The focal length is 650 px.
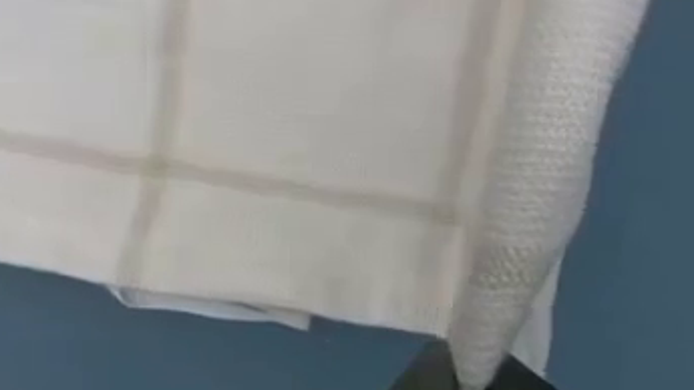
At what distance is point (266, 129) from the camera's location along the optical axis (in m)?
0.187

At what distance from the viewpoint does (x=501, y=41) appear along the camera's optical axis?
0.176 m

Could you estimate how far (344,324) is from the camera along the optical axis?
18.9 centimetres

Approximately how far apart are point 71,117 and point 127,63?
23 mm

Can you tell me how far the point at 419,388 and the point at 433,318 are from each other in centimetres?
10.6

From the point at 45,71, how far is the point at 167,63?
3.5 cm

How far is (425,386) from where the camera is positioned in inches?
3.26

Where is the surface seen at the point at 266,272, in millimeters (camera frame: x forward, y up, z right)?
(191, -23, -23)

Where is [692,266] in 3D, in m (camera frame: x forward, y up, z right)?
(0.176, -0.020, 0.097)

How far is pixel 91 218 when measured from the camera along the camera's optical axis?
194 mm

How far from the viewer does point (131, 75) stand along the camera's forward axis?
18.9 cm

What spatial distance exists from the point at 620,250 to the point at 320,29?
10.3 centimetres

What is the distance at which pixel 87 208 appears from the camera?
19.4 cm

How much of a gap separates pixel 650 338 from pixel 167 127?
15.0cm

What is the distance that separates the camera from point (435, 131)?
0.593ft

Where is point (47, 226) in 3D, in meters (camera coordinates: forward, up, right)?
(0.196, -0.009, -0.086)

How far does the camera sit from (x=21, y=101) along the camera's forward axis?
0.635ft
